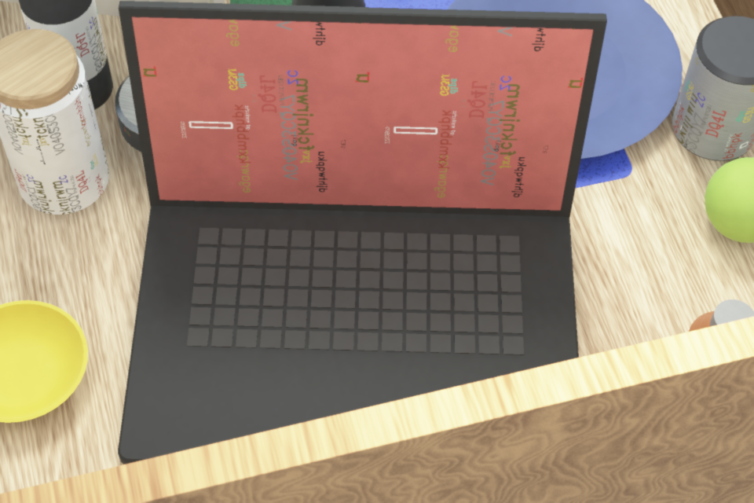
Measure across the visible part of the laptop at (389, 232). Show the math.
True size ~ 34.9 cm
Edges: (147, 232), (570, 233)
Apparent size = sqrt((570 - 147)**2 + (233 - 232)**2) = 423 px
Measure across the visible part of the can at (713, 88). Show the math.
True size ~ 12.3 cm
Edges: (713, 20), (713, 159)
Apparent size = 159 - 20 = 139 px
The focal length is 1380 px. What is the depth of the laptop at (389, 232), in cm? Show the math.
Depth = focal length * true size / apparent size = 1380 * 34.9 / 423 = 113.9 cm
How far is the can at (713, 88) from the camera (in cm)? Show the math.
Depth = focal length * true size / apparent size = 1380 * 12.3 / 139 = 122.1 cm
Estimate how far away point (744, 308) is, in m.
0.987
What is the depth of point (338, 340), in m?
1.084
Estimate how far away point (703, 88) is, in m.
1.138
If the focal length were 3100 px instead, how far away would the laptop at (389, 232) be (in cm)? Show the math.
Depth = focal length * true size / apparent size = 3100 * 34.9 / 423 = 255.8 cm
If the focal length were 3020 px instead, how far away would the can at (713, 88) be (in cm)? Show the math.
Depth = focal length * true size / apparent size = 3020 * 12.3 / 139 = 267.2 cm
